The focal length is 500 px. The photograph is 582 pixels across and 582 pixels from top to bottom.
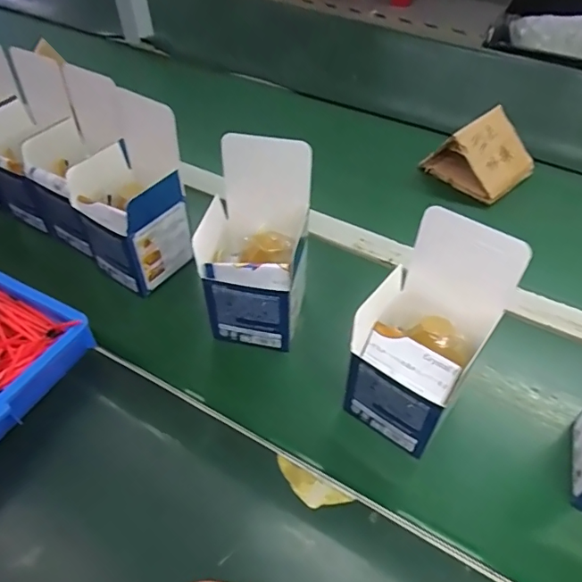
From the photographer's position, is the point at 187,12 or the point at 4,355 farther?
the point at 187,12

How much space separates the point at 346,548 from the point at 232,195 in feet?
1.05

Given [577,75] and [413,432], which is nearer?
[413,432]

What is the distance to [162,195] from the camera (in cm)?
49.7

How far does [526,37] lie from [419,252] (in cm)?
240.9

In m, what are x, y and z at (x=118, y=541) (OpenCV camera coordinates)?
(-0.140, 0.204, 0.405)

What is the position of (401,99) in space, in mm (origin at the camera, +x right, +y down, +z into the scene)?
(214, -371, 964)

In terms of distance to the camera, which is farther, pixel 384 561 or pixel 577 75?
pixel 577 75

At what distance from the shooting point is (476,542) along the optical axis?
1.409ft

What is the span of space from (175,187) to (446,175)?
0.38 m

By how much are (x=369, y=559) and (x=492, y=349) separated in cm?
26.2

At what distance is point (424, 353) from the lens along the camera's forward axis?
38.9 cm

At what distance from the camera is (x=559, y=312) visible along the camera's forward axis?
20.64 inches

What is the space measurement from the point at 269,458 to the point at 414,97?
796 mm

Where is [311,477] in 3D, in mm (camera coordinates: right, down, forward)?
(18, 155, 416)

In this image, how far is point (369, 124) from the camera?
721 millimetres

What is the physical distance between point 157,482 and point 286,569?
126 mm

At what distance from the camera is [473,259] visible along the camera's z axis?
368 millimetres

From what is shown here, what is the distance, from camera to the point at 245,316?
1.554 feet

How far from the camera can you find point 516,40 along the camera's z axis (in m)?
2.29

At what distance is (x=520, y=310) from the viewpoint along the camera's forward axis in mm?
518

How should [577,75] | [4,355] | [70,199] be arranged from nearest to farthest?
[4,355], [70,199], [577,75]

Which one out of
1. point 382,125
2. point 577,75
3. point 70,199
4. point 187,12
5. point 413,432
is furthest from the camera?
point 187,12
